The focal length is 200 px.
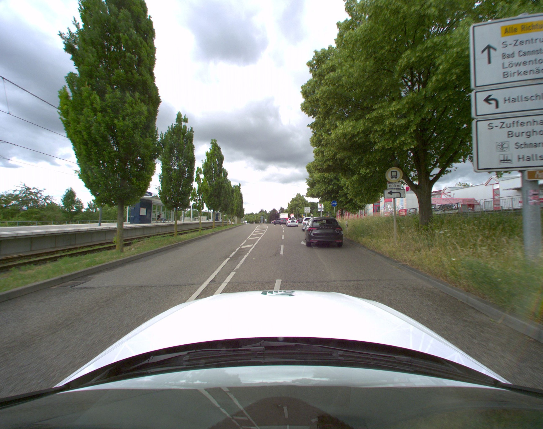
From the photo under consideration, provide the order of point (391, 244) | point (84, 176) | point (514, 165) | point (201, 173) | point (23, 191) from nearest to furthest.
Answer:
1. point (514, 165)
2. point (391, 244)
3. point (84, 176)
4. point (201, 173)
5. point (23, 191)

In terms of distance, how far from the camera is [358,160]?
9.48m

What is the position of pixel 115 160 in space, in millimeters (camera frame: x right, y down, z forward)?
(-6251, -2029, 7948)

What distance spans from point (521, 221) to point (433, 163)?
131 inches

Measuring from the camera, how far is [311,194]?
2409 centimetres

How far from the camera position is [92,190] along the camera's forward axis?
845 centimetres

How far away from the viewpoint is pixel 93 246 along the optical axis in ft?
42.0

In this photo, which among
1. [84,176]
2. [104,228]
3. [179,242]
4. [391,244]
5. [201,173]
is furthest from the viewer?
[201,173]

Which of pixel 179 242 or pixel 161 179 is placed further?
pixel 161 179

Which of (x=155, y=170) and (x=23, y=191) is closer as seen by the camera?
(x=155, y=170)

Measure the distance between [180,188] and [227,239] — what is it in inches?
208

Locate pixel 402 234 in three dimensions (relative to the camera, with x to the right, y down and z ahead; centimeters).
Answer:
(510, 84, 813)

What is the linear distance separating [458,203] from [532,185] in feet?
69.1

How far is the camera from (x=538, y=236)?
18.1 feet

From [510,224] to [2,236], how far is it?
19.8 metres

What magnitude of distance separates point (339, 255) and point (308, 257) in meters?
1.35

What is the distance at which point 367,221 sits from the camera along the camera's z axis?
546 inches

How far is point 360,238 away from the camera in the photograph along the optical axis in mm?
9967

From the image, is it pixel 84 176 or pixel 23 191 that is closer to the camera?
pixel 84 176

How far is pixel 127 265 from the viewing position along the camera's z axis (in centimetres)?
663

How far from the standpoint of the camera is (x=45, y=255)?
990 centimetres

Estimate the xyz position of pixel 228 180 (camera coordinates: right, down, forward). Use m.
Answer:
(-7.05, -5.00, 30.86)

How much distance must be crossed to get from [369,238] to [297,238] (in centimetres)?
542
